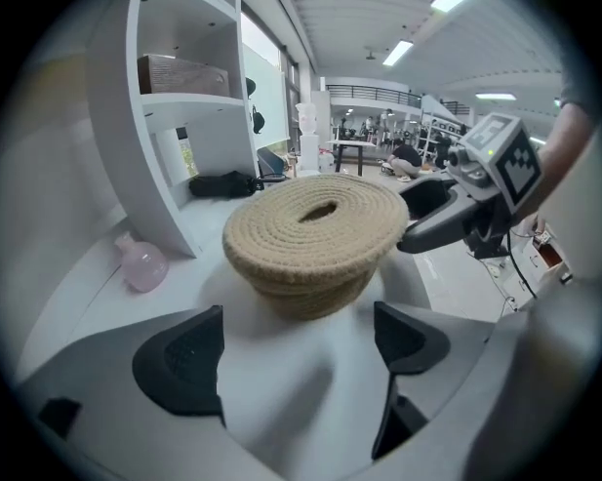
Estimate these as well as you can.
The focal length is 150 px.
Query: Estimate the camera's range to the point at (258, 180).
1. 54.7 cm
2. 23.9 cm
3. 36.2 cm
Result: 3
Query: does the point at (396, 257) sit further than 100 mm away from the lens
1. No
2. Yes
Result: 2
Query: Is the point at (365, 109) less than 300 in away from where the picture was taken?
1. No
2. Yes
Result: 2
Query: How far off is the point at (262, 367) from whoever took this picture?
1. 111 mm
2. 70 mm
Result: 1
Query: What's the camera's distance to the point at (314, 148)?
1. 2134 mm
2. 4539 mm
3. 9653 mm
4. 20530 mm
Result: 1
